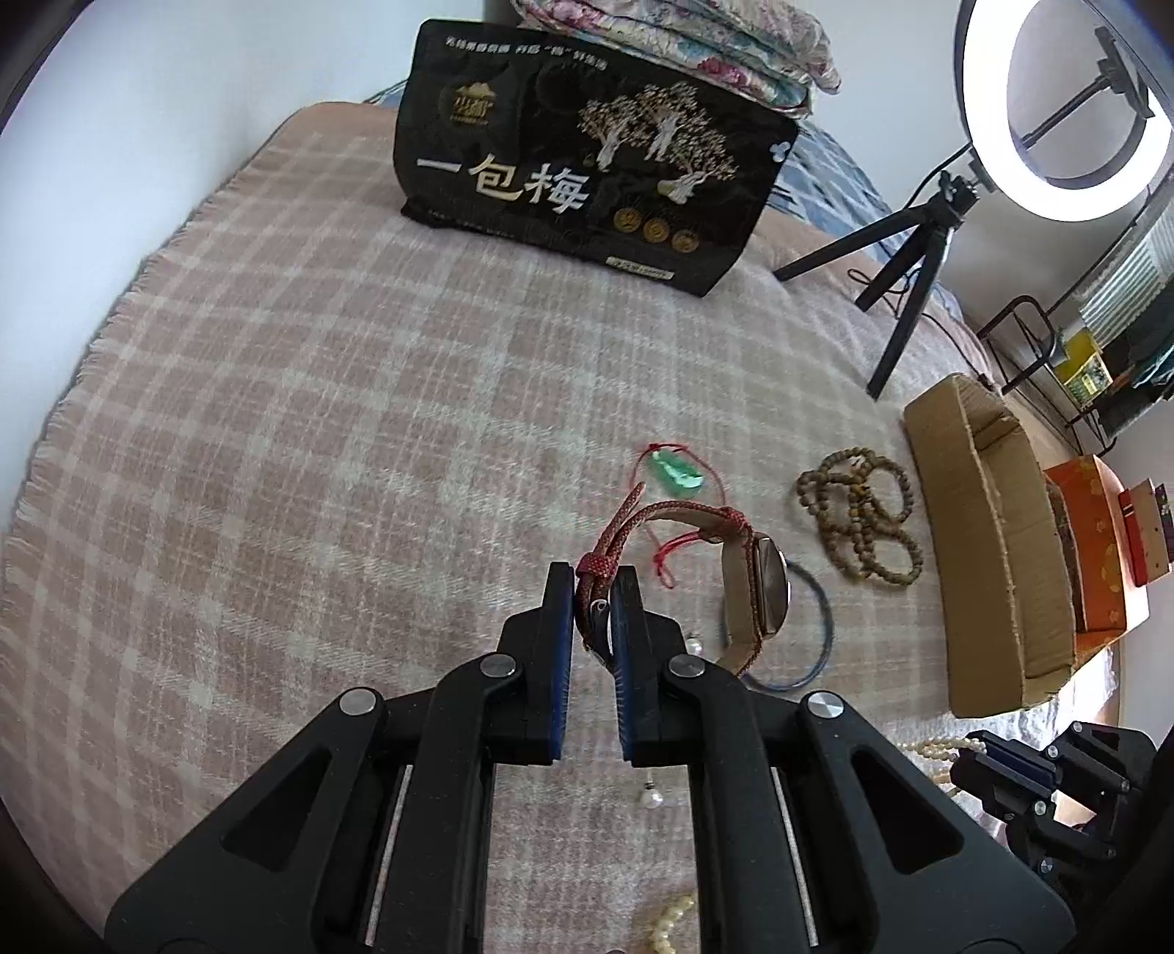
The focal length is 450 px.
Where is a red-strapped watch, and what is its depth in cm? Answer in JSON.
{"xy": [756, 584], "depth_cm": 11.8}
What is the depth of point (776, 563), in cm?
12.0
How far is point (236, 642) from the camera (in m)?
0.133
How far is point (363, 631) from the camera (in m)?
0.154
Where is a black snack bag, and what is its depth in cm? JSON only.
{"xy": [585, 150], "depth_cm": 22.6}
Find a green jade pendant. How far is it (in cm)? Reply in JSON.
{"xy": [679, 475], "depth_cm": 22.7}
